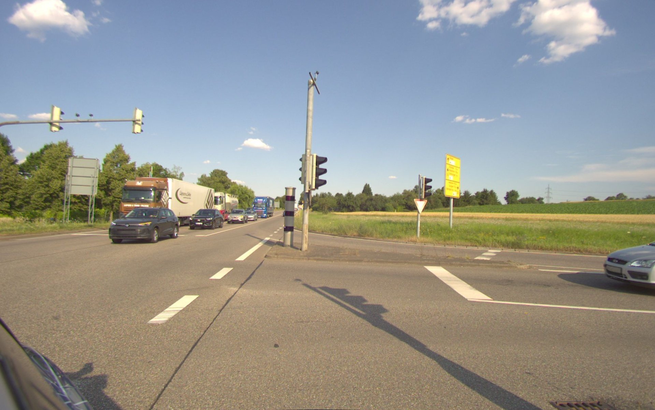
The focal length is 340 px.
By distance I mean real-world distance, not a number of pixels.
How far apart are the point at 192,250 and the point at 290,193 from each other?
15.1 ft

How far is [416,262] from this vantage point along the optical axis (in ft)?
34.6

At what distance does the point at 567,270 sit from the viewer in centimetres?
991

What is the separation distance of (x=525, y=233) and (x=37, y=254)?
21.6 metres

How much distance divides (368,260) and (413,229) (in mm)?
11773

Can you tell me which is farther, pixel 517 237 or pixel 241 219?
pixel 241 219

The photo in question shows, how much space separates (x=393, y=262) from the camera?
10332 mm

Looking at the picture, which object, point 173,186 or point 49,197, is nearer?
point 173,186

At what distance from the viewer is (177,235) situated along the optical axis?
18.9 meters

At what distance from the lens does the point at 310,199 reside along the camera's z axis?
1230 cm

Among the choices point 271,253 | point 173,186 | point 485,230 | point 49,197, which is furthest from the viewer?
point 49,197

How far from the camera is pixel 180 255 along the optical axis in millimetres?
12134

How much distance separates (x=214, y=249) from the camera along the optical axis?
14231 millimetres

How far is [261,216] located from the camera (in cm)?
6213

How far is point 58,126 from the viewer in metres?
16.4

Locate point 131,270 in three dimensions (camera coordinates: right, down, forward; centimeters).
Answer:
(-503, 168, 894)

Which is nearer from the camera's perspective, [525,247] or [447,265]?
[447,265]

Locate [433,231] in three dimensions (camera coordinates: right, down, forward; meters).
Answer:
(6.57, 1.58, 20.06)

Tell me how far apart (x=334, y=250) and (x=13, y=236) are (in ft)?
54.8

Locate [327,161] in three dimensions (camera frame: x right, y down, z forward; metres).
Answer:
(0.17, -1.36, 11.29)

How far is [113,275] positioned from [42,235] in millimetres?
14966

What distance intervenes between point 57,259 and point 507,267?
1372 cm

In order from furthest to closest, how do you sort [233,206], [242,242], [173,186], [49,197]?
[233,206] → [49,197] → [173,186] → [242,242]
